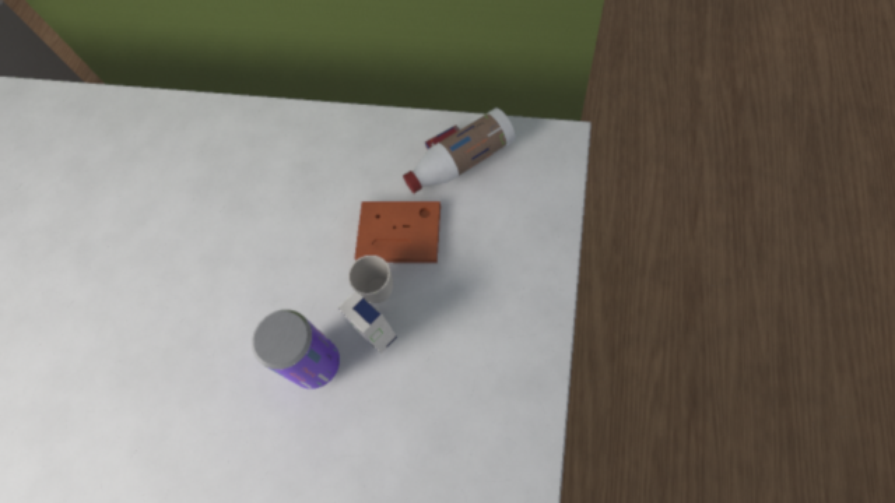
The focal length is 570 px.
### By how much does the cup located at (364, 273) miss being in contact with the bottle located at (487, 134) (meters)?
approximately 0.12 m

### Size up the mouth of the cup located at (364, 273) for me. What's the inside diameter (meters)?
approximately 0.05 m

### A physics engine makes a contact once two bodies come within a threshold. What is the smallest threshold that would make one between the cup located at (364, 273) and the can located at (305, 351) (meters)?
approximately 0.06 m

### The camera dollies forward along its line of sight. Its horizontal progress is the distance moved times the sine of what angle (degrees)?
approximately 24°

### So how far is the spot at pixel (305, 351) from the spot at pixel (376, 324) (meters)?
approximately 0.08 m

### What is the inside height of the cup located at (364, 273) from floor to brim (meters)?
approximately 0.06 m

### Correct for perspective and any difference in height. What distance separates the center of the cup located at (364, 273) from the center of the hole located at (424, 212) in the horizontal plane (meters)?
approximately 0.12 m

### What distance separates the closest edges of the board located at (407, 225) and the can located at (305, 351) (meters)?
approximately 0.11 m

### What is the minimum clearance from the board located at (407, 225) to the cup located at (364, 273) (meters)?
approximately 0.02 m

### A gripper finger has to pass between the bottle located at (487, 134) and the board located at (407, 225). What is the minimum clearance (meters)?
approximately 0.01 m

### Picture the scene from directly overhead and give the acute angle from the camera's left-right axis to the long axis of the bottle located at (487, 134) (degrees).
approximately 34°

